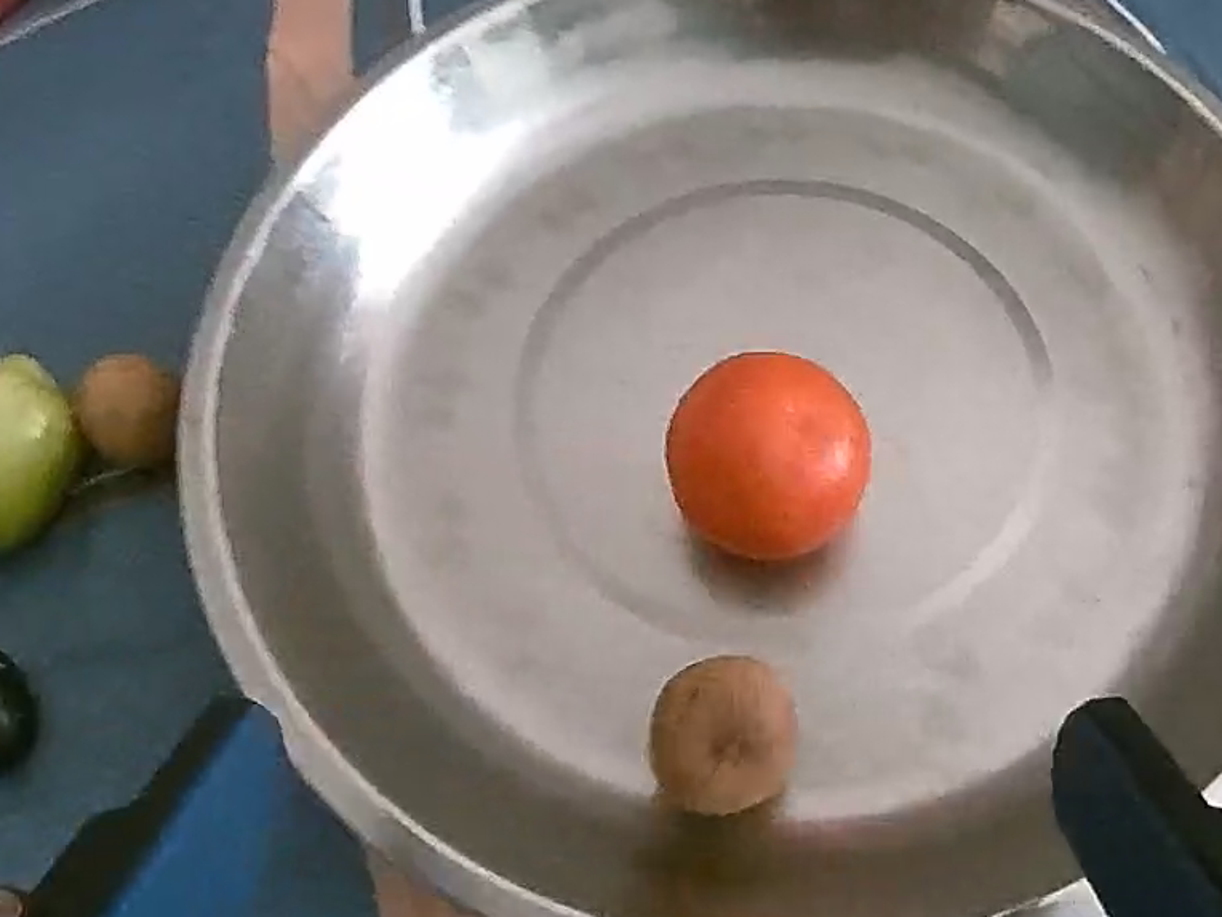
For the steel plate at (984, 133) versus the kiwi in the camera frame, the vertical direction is up.
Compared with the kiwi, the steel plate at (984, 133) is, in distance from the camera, farther.
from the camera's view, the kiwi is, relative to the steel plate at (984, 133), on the left.
